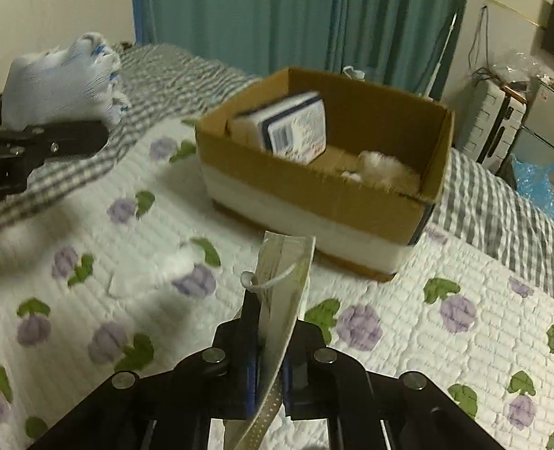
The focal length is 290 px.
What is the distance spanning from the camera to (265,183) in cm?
24.1

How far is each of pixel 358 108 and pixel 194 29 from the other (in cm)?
101.7

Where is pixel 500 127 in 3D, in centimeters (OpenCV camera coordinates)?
(123.2, -52.7, 118.5)

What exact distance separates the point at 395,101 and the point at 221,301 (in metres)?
0.293

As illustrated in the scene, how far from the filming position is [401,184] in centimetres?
28.1

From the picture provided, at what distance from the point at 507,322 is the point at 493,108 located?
149.1 centimetres

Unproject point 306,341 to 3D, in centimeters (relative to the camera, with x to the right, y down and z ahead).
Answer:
(0.9, 3.6, 8.5)

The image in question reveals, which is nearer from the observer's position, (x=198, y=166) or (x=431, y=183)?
(x=431, y=183)

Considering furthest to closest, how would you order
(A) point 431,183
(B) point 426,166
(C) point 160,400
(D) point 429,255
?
(B) point 426,166, (D) point 429,255, (A) point 431,183, (C) point 160,400

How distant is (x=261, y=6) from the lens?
1173 mm

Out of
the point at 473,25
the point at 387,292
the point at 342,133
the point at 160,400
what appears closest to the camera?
the point at 160,400

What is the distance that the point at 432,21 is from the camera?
139.3 centimetres

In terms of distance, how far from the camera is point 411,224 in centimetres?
19.6

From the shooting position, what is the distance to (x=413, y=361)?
21.9 centimetres

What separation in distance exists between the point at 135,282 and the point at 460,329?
33.0cm

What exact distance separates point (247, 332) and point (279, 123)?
9.22 inches

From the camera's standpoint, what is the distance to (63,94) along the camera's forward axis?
10.8 cm

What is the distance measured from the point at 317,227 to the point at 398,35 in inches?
81.14

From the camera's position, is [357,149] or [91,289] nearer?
[91,289]

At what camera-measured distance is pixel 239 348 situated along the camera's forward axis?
0.255ft

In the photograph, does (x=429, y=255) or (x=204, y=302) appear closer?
(x=204, y=302)

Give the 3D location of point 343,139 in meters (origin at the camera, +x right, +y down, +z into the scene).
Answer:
(0.092, -0.117, 0.380)

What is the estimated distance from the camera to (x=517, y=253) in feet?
0.976
